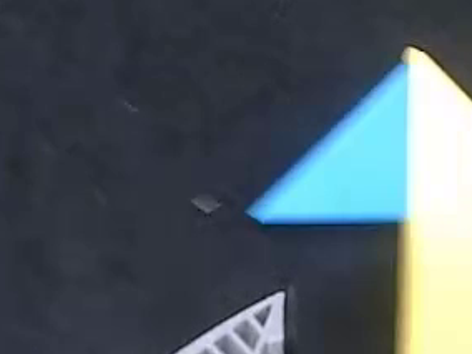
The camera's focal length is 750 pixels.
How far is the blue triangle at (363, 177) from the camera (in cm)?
16.6
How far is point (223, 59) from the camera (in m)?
0.164
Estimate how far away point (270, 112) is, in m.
0.165
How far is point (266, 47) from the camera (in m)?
0.165
